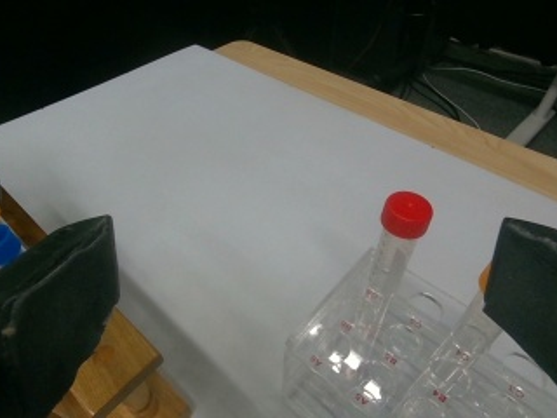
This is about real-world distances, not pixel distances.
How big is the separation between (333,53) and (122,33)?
875 mm

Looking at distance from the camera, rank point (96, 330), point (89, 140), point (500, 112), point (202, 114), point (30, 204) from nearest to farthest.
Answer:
point (96, 330)
point (30, 204)
point (89, 140)
point (202, 114)
point (500, 112)

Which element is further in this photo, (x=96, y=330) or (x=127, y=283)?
(x=127, y=283)

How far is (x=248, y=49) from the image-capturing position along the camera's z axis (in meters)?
0.625

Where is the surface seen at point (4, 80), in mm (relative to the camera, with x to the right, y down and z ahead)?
(-562, -263, 746)

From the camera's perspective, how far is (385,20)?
142.8 cm

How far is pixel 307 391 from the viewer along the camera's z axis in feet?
0.660

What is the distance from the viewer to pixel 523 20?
180.5cm

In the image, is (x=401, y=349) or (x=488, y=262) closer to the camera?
(x=401, y=349)

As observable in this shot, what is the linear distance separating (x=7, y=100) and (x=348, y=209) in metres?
0.789

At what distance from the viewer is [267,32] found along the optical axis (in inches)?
62.07

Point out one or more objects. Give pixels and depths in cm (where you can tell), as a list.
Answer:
- clear plastic rack (347,357)
- red-capped tube (394,239): 17.5 cm

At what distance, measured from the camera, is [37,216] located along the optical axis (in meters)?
0.336

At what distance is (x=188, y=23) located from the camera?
4.051 ft

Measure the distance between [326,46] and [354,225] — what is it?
54.72 inches

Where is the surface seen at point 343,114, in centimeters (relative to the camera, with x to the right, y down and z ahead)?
(7.7, -11.2, 45.2)

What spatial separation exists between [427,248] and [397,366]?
15.7 centimetres

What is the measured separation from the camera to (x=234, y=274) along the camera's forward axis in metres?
0.295
